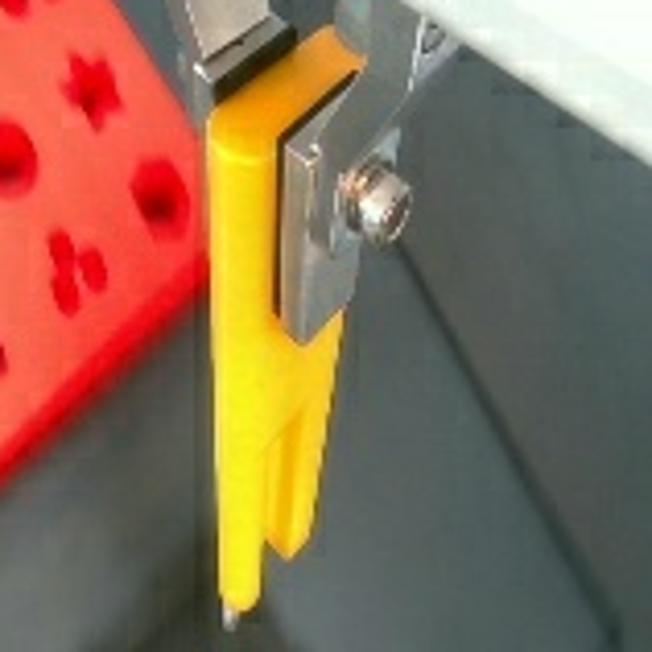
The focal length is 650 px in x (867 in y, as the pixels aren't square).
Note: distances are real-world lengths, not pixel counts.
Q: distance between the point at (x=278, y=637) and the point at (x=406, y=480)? 12.9 centimetres
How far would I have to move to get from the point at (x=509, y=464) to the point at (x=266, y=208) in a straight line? 41.8 centimetres
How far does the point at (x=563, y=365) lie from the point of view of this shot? 48.2 centimetres
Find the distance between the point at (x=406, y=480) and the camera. 46.8 centimetres
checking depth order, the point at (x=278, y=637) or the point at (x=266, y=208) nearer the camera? the point at (x=266, y=208)
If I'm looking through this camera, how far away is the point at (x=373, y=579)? 44.0 centimetres
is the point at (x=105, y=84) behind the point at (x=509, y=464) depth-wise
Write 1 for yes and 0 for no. 0
